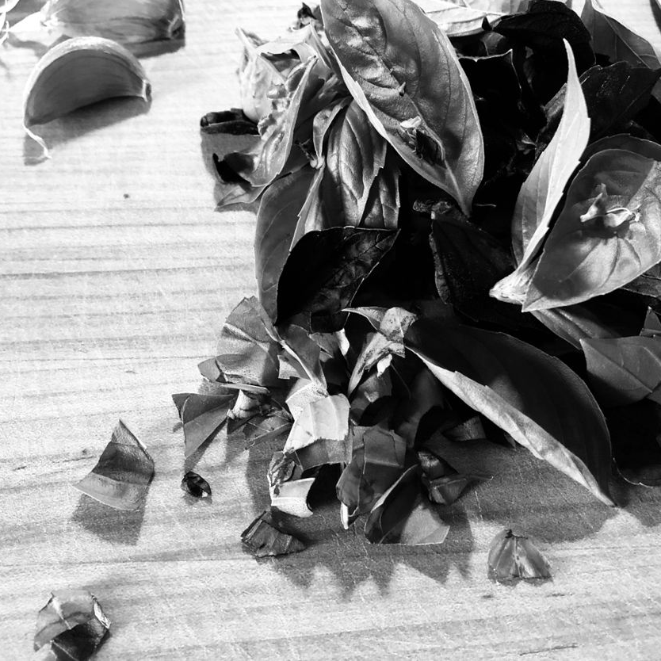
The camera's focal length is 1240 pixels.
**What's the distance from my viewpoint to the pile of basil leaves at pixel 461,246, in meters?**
It's about 0.27 m away.

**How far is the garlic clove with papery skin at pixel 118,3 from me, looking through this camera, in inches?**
Maybe 14 in.

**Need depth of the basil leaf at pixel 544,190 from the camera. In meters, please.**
It's 0.26 m away.

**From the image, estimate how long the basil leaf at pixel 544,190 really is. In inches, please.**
I'd guess 2 in.

